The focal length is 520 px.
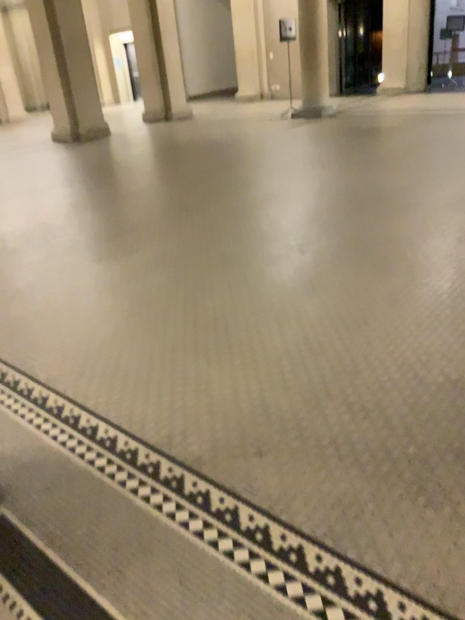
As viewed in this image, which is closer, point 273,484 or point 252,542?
point 252,542

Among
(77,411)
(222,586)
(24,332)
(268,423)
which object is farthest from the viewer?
(24,332)

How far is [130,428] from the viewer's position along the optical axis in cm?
211

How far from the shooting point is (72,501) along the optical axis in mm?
1773

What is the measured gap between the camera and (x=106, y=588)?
1458 millimetres

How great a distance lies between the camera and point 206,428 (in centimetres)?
207

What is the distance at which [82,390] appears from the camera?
7.89 feet

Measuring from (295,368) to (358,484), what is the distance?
743 millimetres

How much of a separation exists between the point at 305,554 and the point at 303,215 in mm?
3347

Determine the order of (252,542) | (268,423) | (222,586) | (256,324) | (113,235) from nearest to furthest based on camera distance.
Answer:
1. (222,586)
2. (252,542)
3. (268,423)
4. (256,324)
5. (113,235)

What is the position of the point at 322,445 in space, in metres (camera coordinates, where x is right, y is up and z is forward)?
(0.33, -0.52, 1.91)

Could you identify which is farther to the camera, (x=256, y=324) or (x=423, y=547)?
(x=256, y=324)

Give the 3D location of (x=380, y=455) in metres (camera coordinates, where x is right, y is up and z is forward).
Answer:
(0.53, -0.54, 1.84)

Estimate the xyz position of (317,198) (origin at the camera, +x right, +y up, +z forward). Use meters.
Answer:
(0.81, 0.98, 4.88)

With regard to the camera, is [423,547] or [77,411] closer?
[423,547]

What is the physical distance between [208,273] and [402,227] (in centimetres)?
157

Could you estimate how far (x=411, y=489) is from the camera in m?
1.69

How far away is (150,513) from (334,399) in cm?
88

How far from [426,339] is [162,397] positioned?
1.28 m

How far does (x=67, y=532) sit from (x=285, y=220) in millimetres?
3251

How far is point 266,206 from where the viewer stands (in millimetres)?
4836

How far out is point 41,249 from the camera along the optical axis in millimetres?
4406

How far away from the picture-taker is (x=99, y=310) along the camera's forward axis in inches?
125
